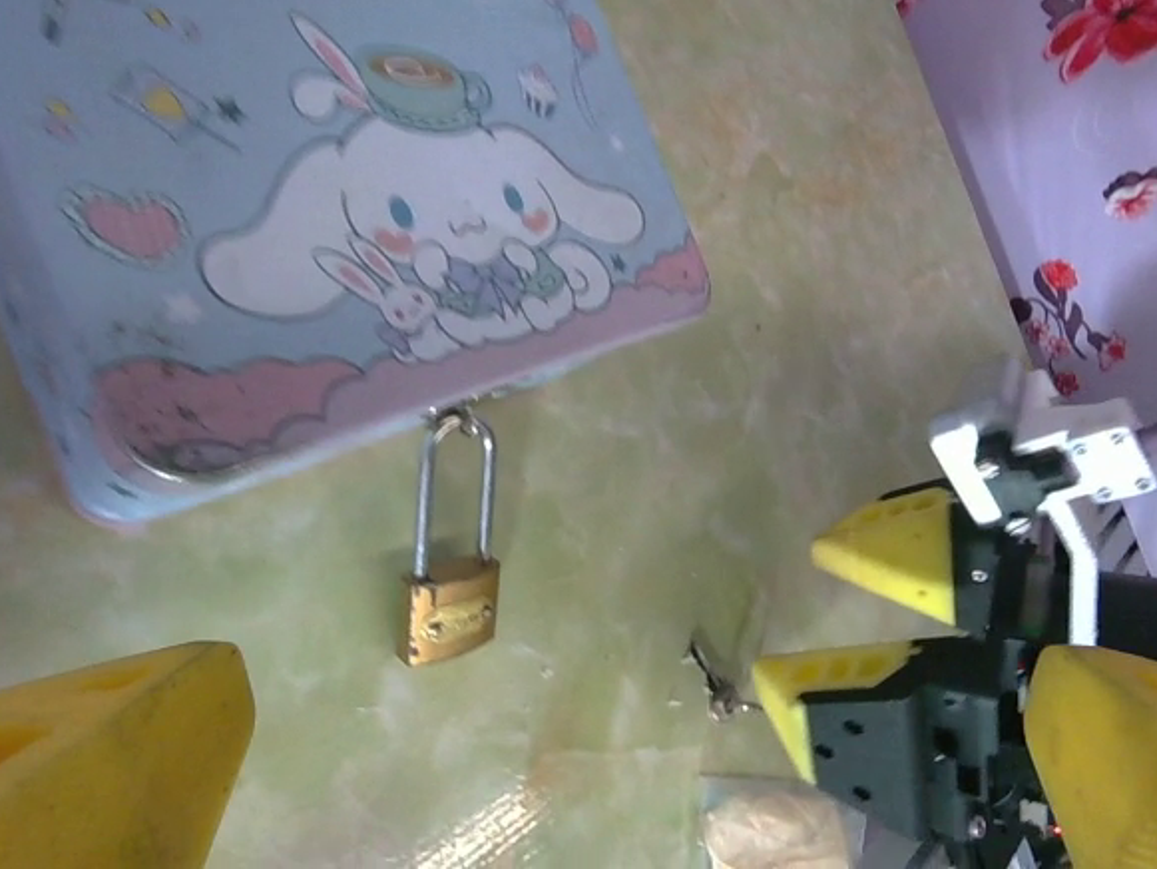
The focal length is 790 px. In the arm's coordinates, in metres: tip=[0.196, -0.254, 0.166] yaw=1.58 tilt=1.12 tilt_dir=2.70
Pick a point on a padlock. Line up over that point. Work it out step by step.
Padlock: pixel (449, 606)
Spot straight below the gripper: (247, 689)
Error right in the image ≈ 0.045 m
Error up in the image ≈ 0.025 m
Image right, in the arm's axes = (cos(yaw), sin(yaw)) = (cos(1.58), sin(1.58)) = (-0.009, 1.000)
Image up, in the arm's axes = (-sin(yaw), cos(yaw)) = (-1.000, -0.009)
Move = error right · image right + error up · image up = 0.045 · (-0.009, 1.000) + 0.025 · (-1.000, -0.009) = (-0.025, 0.045) m
Target = tip + move = (0.196, -0.254) + (-0.025, 0.045) = (0.171, -0.209) m
Distance to move = √((-0.025)² + 0.045²) = 0.051 m
Lined up before the move (within 0.02 m)? 0.051 ≥ 0.02, so no
